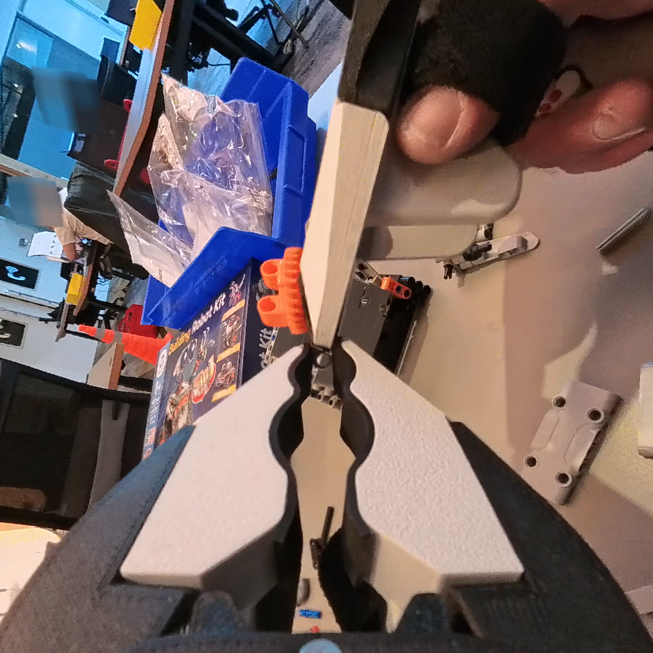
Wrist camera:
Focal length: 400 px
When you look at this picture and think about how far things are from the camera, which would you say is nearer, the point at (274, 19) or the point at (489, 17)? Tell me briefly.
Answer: The point at (489, 17), by the look of it.
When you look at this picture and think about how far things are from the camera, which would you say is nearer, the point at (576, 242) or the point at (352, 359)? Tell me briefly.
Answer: The point at (352, 359), by the look of it.
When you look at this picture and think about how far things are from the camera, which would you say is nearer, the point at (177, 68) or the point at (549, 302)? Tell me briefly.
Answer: The point at (549, 302), by the look of it.
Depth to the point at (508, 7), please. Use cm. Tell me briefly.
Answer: It's 10.7 centimetres away.
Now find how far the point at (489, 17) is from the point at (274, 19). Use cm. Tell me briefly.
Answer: Estimated: 378.9 centimetres.
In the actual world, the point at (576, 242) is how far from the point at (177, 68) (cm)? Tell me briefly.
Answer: Around 245.5 centimetres, point to point.
